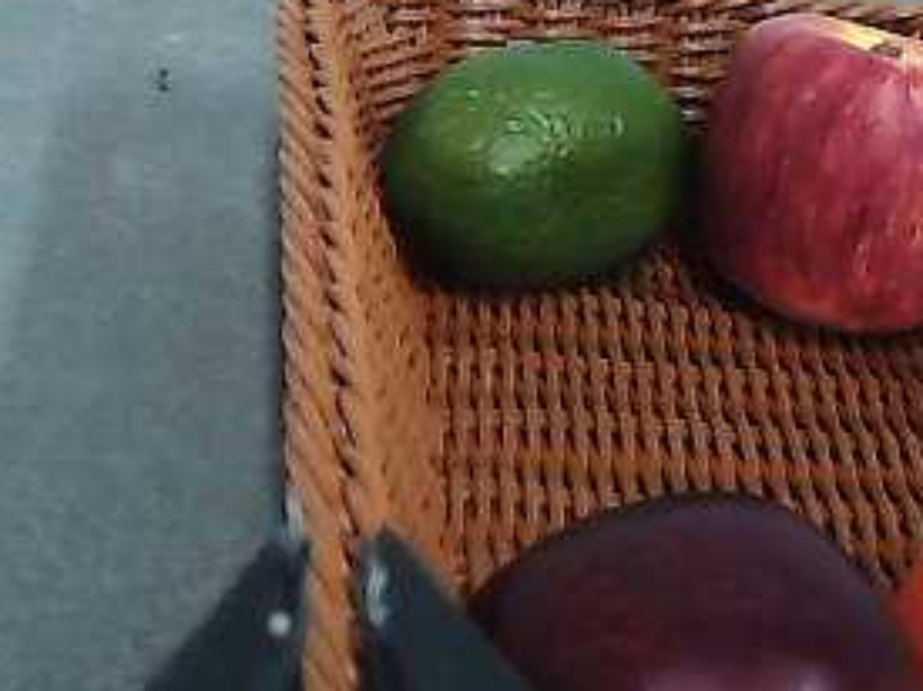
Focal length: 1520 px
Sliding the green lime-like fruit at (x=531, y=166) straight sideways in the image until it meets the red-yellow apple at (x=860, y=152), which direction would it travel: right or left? right
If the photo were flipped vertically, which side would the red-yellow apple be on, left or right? right
